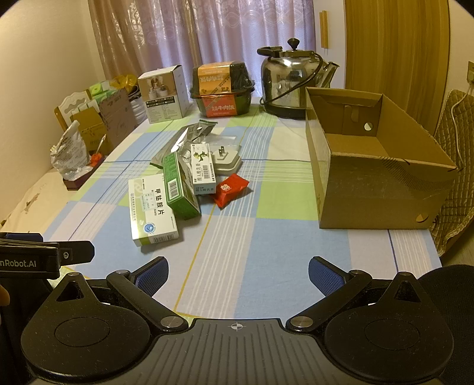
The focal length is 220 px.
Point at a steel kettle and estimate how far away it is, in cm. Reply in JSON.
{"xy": [293, 70], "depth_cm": 52.7}
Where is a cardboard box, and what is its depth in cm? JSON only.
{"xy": [381, 173], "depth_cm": 23.3}
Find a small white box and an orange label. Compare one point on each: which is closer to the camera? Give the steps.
Small white box: pixel (201, 157), depth ≈ 41.2 cm
Orange label: pixel (214, 75), depth ≈ 57.7 cm
Depths: 41.2 < 57.7
Closer to the camera: small white box
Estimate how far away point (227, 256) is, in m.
0.309
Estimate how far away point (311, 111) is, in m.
0.375
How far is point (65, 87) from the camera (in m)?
1.261
